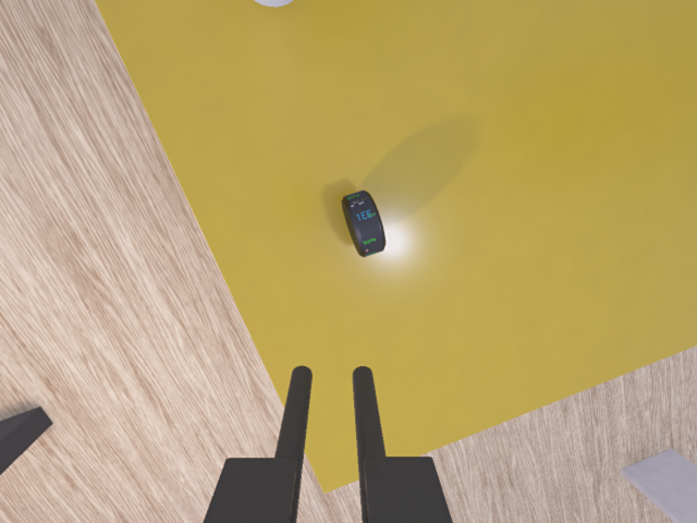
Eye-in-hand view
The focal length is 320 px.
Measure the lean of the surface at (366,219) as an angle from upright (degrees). 74
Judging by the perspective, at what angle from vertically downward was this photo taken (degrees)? 16
